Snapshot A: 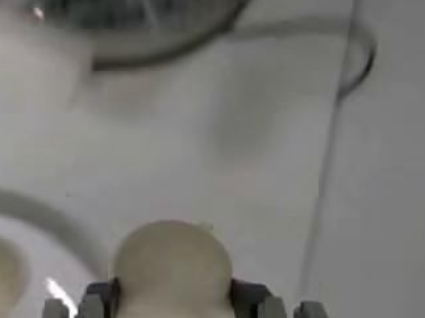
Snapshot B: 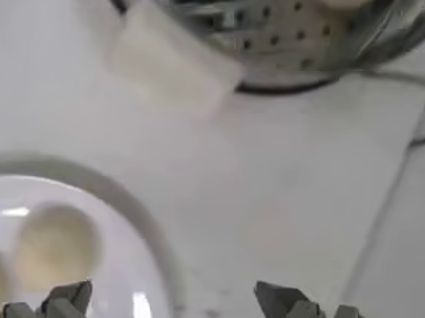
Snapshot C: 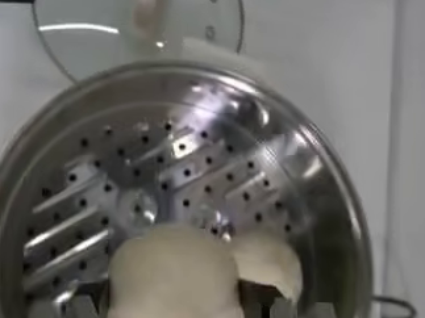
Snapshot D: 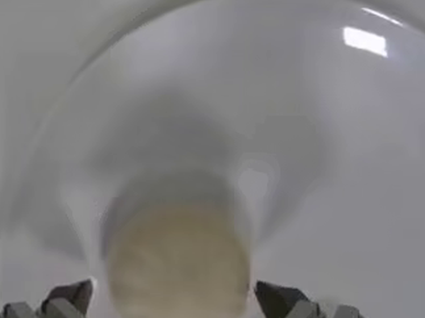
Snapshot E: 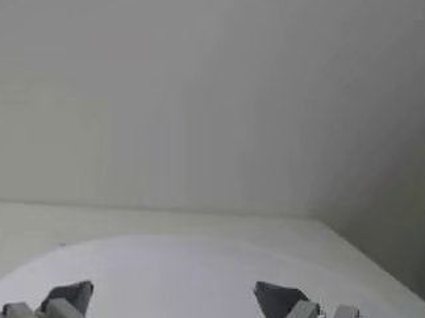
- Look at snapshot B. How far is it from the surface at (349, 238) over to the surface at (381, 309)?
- about 0.088 meters
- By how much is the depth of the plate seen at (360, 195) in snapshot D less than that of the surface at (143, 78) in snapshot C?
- 0.060 meters
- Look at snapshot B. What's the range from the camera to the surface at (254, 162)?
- about 0.495 meters
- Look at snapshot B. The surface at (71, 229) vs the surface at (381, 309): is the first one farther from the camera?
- no
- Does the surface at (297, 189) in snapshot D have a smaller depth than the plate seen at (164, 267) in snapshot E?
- yes
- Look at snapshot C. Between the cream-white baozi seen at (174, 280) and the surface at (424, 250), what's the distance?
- about 0.440 meters
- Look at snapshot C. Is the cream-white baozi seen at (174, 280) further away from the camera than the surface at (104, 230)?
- no
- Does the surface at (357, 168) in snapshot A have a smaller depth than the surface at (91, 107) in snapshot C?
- no
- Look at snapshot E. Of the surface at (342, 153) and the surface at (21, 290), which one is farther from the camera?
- the surface at (342, 153)
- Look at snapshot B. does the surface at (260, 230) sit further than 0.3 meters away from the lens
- yes
